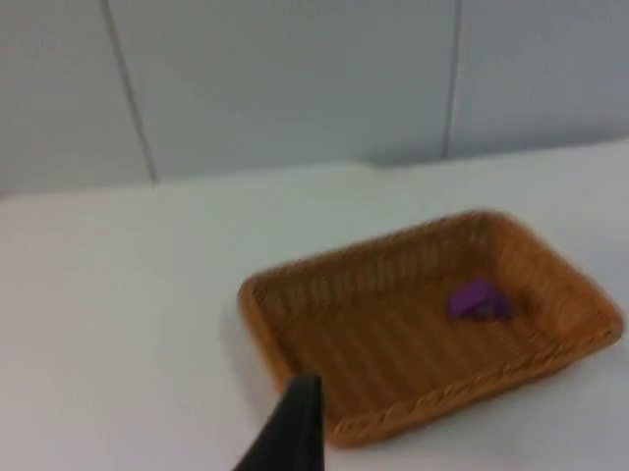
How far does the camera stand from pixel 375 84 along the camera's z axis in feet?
2.60

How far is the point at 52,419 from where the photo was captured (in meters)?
0.52

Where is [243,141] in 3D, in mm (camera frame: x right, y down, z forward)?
(-103, -143, 823)

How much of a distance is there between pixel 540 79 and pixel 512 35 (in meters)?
0.08

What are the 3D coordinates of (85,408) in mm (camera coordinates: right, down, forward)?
(-202, 142, 530)

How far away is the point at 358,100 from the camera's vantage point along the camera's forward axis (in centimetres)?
80.5

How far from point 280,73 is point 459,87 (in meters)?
0.24

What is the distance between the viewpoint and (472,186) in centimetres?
80.7

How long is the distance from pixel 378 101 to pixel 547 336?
39.0 centimetres

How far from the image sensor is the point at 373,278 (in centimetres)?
61.8

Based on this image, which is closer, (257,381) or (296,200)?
(257,381)

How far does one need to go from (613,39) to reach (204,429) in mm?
699

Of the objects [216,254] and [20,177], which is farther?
[20,177]

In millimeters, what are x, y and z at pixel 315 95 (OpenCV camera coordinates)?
(-3, -198, 793)

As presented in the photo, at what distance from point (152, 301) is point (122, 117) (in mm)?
277

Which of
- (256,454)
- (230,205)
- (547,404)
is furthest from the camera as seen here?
(230,205)

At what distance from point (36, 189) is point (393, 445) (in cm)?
61.1

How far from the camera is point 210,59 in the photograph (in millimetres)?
747

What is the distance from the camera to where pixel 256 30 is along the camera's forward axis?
0.73 meters

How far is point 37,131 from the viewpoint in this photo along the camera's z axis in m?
0.78

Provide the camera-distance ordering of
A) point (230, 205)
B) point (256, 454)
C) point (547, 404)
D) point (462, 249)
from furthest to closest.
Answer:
point (230, 205) > point (462, 249) > point (547, 404) > point (256, 454)

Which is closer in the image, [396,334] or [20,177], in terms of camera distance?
[396,334]

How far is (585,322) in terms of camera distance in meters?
0.54
